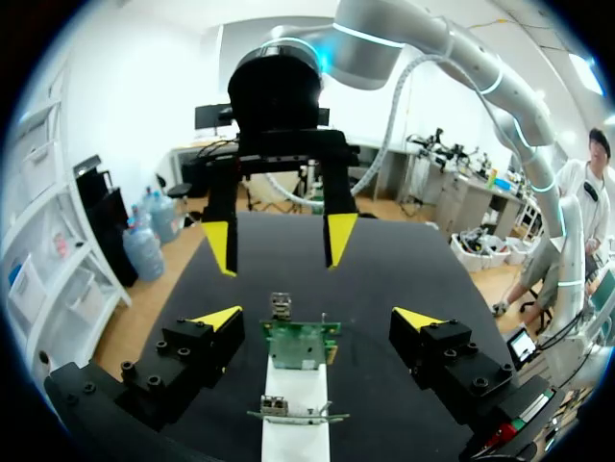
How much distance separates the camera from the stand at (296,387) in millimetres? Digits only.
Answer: 210
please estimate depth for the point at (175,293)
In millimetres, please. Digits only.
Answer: 318
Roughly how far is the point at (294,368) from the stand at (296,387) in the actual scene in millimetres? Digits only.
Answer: 35
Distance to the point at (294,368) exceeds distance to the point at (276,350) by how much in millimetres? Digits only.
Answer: 30
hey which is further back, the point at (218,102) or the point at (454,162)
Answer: point at (218,102)
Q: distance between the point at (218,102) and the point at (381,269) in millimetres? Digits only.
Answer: 3027
